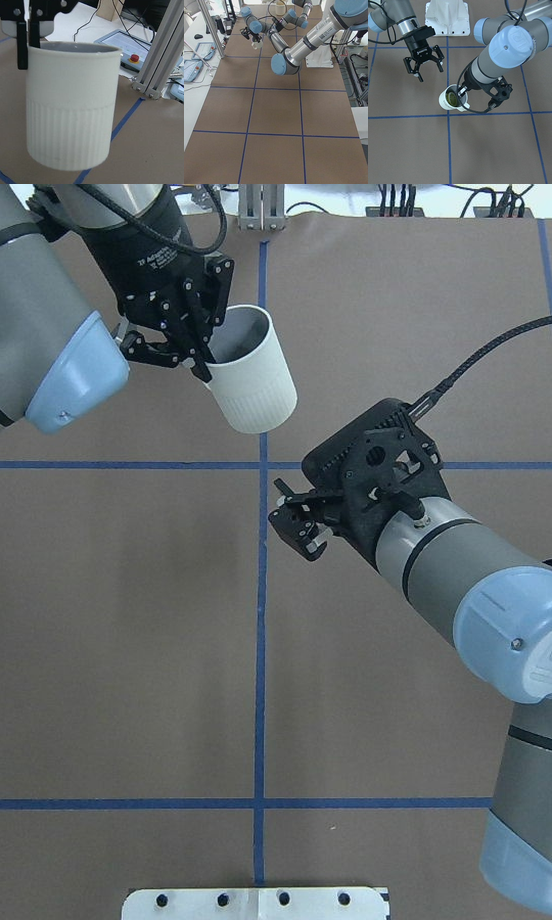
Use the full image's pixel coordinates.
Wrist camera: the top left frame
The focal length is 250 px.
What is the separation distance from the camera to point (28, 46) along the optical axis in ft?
0.725

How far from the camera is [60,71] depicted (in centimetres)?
21.8

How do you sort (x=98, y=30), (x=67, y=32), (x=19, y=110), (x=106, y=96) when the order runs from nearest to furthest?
1. (x=106, y=96)
2. (x=19, y=110)
3. (x=67, y=32)
4. (x=98, y=30)

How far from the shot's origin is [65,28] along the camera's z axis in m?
1.093

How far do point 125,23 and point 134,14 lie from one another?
0.316 metres

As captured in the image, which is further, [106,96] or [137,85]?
[137,85]

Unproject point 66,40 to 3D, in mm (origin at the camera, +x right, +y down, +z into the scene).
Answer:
(-101, -206, 1004)

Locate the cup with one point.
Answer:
(69, 110)

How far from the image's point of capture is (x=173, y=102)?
0.630 meters

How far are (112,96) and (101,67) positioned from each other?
40 mm

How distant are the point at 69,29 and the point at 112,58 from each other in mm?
901

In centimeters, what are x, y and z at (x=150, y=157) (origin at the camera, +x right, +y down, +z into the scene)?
(10.6, 11.8, 47.6)

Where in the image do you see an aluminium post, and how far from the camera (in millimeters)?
(169,33), 538 millimeters

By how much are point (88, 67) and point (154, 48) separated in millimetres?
379

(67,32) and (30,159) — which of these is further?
(67,32)

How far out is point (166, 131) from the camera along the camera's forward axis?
1.782 feet

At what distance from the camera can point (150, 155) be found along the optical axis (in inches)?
18.84

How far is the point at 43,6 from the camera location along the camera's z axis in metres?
0.203

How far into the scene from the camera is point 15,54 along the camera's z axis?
638 mm
